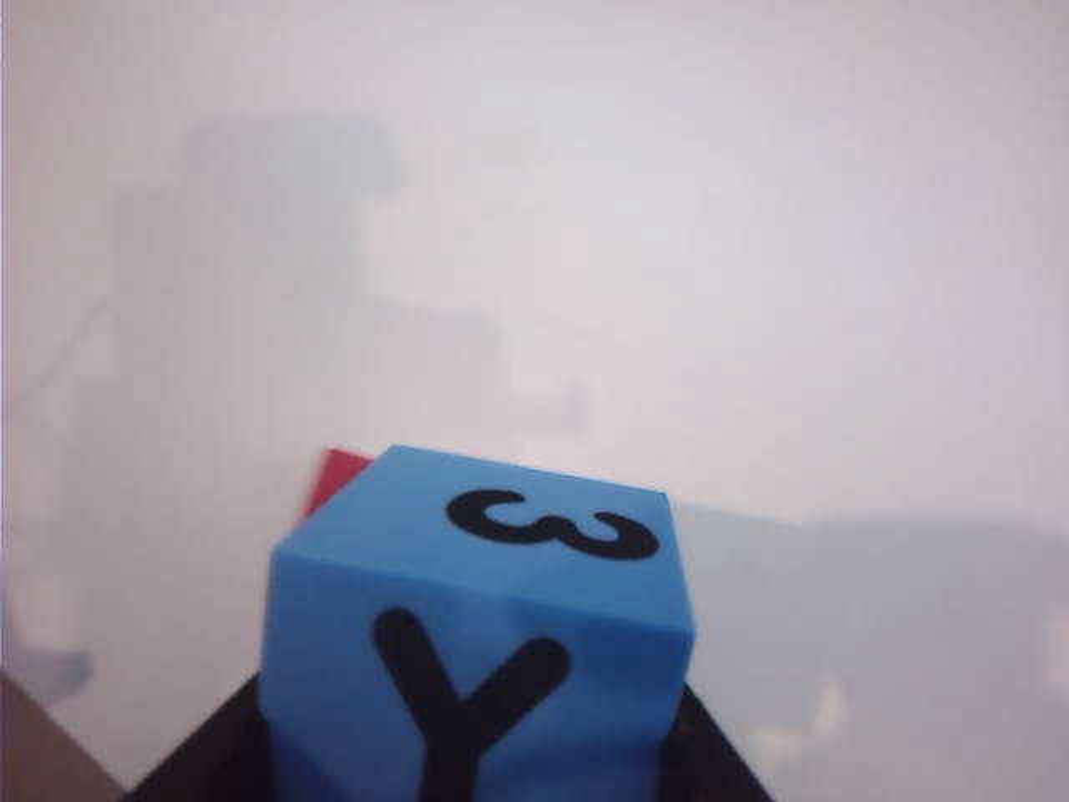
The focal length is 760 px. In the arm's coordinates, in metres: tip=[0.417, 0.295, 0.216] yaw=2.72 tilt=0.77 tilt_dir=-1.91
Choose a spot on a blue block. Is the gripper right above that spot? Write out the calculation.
Blue block: at (476, 635)
Where the gripper would land: (473, 694)
Error right in the image ≈ 0.001 m
Error up in the image ≈ 0.007 m
Image right, in the arm's axes = (cos(yaw), sin(yaw)) = (cos(2.72), sin(2.72)) = (-0.912, 0.409)
Image up, in the arm's axes = (-sin(yaw), cos(yaw)) = (-0.409, -0.912)
Move = error right · image right + error up · image up = 0.001 · (-0.912, 0.409) + 0.007 · (-0.409, -0.912) = (-0.004, -0.006) m
Goal = tip + move = (0.417, 0.295) + (-0.004, -0.006) = (0.413, 0.289) m
Distance to move = √((-0.004)² + (-0.006)²) = 0.007 m
Lined up (within 0.02 m)? 0.007 < 0.02, so yes
